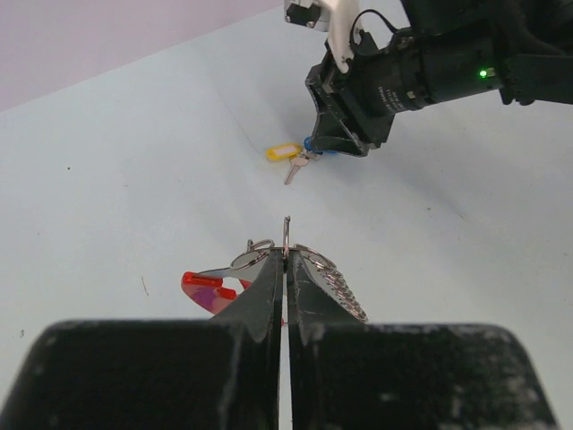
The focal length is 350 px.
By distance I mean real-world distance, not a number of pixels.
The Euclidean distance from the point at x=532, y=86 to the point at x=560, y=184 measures 0.25 meters.
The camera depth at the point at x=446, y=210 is 0.40 meters.
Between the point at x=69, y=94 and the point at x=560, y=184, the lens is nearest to the point at x=560, y=184.
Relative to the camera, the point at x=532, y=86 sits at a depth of 0.22 meters.
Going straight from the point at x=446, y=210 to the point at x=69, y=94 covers 0.58 meters.
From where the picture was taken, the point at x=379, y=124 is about 0.33 meters away.
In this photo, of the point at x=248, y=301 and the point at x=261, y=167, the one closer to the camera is the point at x=248, y=301.
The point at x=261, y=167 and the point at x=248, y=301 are 0.37 meters apart.
